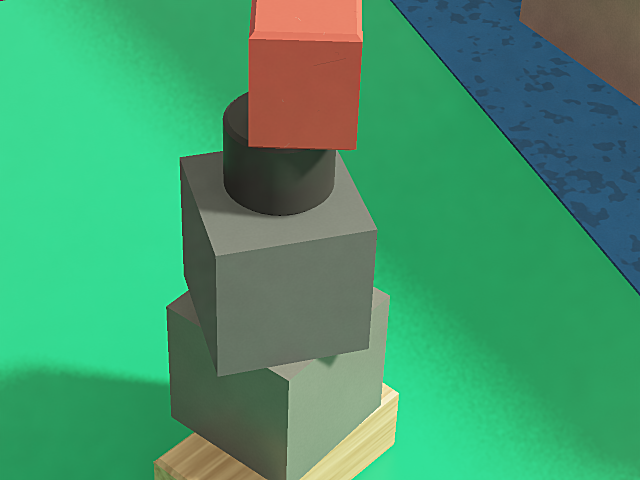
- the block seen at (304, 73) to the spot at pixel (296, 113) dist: 1.2 cm
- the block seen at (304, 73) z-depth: 35.8 cm
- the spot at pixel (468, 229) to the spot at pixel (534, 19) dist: 15.1 cm
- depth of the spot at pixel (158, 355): 51.3 cm
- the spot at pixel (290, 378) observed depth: 40.4 cm
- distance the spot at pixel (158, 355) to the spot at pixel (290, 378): 11.8 cm
